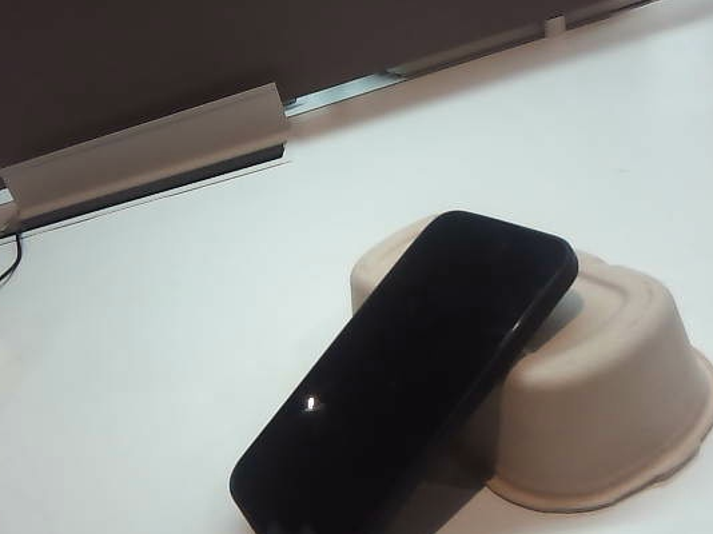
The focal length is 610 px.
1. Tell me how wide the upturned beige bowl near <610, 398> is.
7.4 centimeters or so.
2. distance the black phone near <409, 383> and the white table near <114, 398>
Around 22.4 centimeters.
